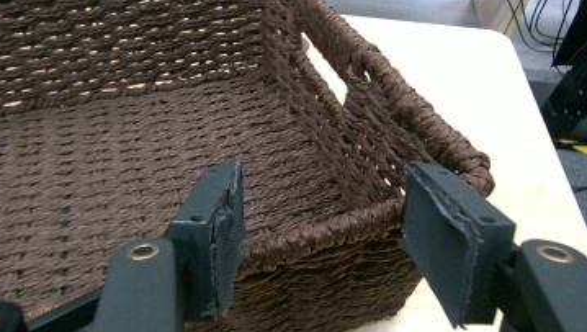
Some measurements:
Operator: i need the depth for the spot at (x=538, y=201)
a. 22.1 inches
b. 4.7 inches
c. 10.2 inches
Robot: c. 10.2 inches
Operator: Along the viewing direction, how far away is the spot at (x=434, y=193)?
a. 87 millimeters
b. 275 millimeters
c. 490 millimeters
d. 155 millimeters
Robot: a. 87 millimeters
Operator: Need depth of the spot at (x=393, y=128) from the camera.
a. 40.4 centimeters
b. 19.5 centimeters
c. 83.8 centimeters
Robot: b. 19.5 centimeters
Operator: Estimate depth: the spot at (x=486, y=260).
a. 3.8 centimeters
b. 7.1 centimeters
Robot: b. 7.1 centimeters
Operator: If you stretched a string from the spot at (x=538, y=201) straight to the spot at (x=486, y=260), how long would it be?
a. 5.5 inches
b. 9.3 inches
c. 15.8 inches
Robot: b. 9.3 inches
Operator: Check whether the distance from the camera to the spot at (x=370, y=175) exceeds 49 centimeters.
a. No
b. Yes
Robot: a. No
